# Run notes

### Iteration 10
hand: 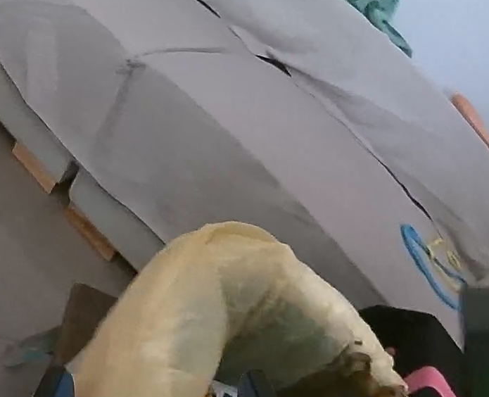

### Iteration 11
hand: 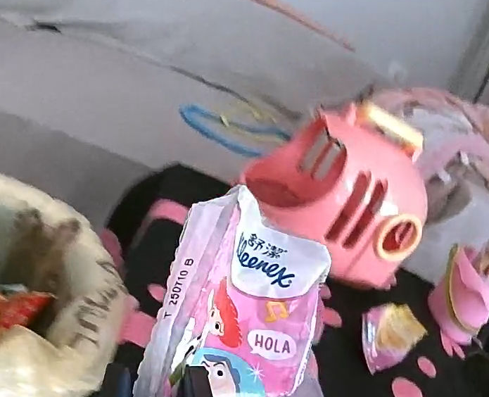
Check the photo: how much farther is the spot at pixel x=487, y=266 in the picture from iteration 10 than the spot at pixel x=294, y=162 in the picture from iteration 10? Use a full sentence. The depth of the spot at pixel x=487, y=266 in the picture from iteration 10 exceeds that of the spot at pixel x=294, y=162 in the picture from iteration 10 by 36.6 cm.
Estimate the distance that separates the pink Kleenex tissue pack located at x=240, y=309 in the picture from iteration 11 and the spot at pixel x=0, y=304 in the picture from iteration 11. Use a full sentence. From the pink Kleenex tissue pack located at x=240, y=309 in the picture from iteration 11 to the spot at pixel x=0, y=304 in the picture from iteration 11 it is 21.6 cm.
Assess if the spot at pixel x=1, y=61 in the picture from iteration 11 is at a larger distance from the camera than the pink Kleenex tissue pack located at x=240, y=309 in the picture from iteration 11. yes
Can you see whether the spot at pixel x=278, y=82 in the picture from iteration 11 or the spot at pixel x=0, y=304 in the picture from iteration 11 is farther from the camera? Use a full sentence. Of the pair the spot at pixel x=278, y=82 in the picture from iteration 11 and the spot at pixel x=0, y=304 in the picture from iteration 11, the one farther out is the spot at pixel x=278, y=82 in the picture from iteration 11.
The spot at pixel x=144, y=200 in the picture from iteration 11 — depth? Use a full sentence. The camera is separated from the spot at pixel x=144, y=200 in the picture from iteration 11 by 52.2 cm.
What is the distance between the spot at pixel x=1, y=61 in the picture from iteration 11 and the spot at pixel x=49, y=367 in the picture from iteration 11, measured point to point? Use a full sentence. The vector from the spot at pixel x=1, y=61 in the picture from iteration 11 to the spot at pixel x=49, y=367 in the picture from iteration 11 has a length of 83.1 cm.
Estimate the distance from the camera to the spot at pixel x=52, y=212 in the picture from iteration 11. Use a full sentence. Measured from the camera, the spot at pixel x=52, y=212 in the picture from iteration 11 is 32.7 cm away.
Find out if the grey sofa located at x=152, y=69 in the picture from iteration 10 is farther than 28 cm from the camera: yes
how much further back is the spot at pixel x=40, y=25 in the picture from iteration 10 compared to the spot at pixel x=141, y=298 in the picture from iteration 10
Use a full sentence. From the camera, the spot at pixel x=40, y=25 in the picture from iteration 10 is more distant than the spot at pixel x=141, y=298 in the picture from iteration 10 by 55.7 cm.
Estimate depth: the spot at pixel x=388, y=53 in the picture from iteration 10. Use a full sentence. The distance from the camera to the spot at pixel x=388, y=53 in the picture from iteration 10 comes out to 115.0 cm.
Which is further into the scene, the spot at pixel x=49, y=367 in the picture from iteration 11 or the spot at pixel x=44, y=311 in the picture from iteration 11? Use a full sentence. When the spot at pixel x=49, y=367 in the picture from iteration 11 and the spot at pixel x=44, y=311 in the picture from iteration 11 are compared by camera distance, the farther is the spot at pixel x=44, y=311 in the picture from iteration 11.
